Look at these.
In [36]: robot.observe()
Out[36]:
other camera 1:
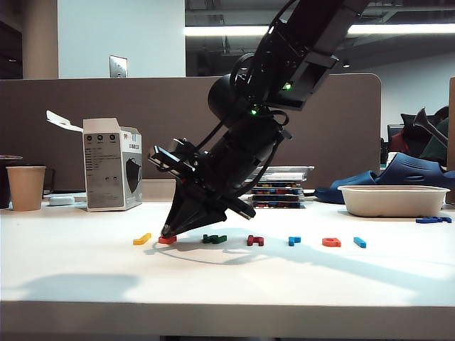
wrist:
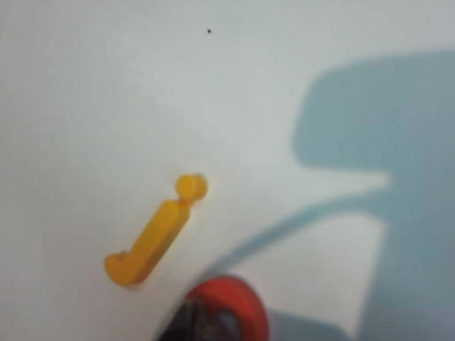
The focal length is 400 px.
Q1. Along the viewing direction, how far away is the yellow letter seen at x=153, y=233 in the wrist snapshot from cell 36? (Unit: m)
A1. It's about 0.113 m away.

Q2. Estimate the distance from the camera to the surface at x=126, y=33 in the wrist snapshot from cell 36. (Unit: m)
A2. Approximately 0.132 m.

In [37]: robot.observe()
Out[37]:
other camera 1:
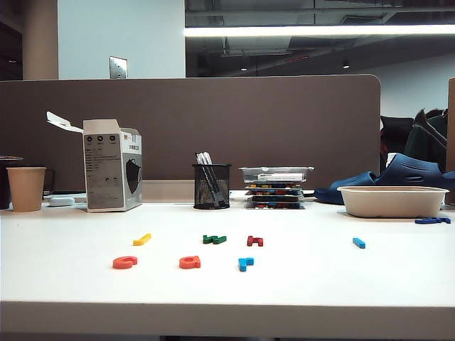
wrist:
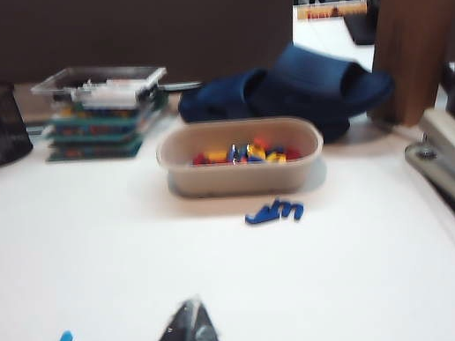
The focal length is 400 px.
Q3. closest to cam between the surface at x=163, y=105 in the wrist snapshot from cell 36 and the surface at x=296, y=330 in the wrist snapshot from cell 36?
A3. I'd say the surface at x=296, y=330 in the wrist snapshot from cell 36.

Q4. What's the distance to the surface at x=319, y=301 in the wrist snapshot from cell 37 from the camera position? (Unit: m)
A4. 0.327 m or so.

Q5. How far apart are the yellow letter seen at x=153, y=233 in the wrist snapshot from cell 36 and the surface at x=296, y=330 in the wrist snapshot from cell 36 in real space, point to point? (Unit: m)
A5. My estimate is 0.045 m.

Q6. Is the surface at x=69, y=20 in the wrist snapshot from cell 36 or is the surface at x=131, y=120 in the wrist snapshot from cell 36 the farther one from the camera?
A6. I'd go with the surface at x=69, y=20 in the wrist snapshot from cell 36.

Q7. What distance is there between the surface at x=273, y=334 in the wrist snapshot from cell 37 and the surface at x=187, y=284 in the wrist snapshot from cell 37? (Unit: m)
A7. approx 0.088 m

